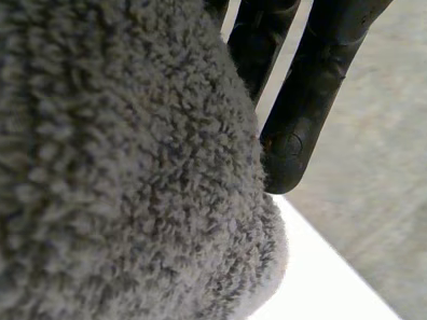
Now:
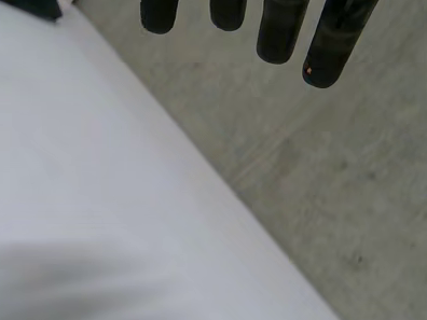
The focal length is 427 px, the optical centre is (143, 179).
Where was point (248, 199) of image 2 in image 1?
[373, 278]
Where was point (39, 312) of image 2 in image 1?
out of view
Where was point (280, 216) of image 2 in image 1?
[422, 301]
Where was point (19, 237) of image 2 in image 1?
out of view
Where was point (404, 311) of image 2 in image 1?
out of view
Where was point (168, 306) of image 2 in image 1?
out of view
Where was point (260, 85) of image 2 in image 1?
[380, 136]
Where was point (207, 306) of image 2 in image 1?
out of view
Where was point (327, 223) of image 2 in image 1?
out of view
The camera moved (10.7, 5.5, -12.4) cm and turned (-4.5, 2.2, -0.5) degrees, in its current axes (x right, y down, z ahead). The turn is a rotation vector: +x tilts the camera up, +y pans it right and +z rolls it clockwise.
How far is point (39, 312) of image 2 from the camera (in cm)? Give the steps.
Match in image 1: out of view, so can't triangulate
Depth by eye ≈ 23.3 cm
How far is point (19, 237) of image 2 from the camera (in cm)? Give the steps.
Match in image 1: out of view, so can't triangulate
Depth by eye ≈ 26.7 cm
